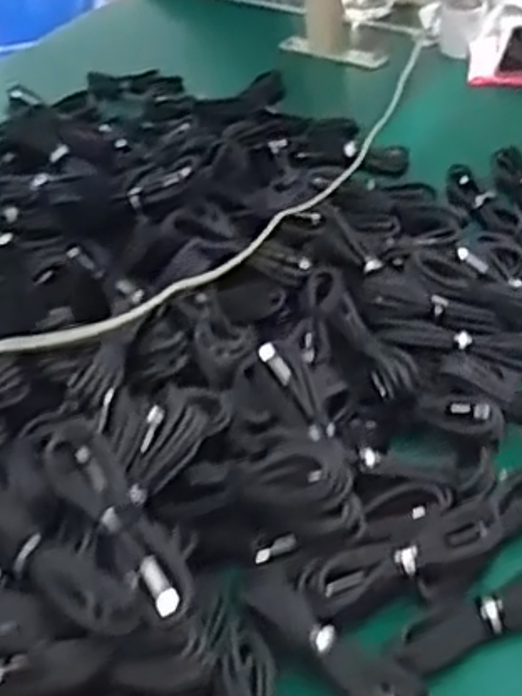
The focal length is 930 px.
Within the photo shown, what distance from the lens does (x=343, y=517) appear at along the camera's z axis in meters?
0.478

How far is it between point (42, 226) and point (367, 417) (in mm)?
289

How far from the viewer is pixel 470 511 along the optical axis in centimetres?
49.6

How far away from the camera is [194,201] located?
2.283ft

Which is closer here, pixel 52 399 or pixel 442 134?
pixel 52 399

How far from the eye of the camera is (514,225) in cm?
73.4

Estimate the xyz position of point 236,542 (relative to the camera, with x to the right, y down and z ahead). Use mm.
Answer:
(-13, 106, 504)

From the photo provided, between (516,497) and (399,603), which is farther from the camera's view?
(516,497)

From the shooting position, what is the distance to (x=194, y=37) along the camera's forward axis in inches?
49.13

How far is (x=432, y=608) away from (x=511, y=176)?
439mm

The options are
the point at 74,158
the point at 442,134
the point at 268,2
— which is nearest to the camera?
the point at 74,158

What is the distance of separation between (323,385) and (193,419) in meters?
0.114

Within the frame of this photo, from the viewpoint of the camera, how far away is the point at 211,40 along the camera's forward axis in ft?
4.101

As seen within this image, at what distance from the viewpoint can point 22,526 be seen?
464mm

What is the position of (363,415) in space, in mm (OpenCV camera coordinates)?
(66, 43, 588)

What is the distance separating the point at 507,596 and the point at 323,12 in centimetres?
72.5

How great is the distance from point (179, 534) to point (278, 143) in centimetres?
46.2

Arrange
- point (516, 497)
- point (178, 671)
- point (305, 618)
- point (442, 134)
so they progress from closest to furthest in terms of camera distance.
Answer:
1. point (178, 671)
2. point (305, 618)
3. point (516, 497)
4. point (442, 134)

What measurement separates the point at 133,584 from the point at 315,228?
370 mm

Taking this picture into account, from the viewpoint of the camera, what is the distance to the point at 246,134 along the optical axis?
0.846 meters

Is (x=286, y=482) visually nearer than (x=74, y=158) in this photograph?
Yes

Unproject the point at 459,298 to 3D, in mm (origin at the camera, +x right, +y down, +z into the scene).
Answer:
(138, -34, 641)

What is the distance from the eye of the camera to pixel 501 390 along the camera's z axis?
0.572 m
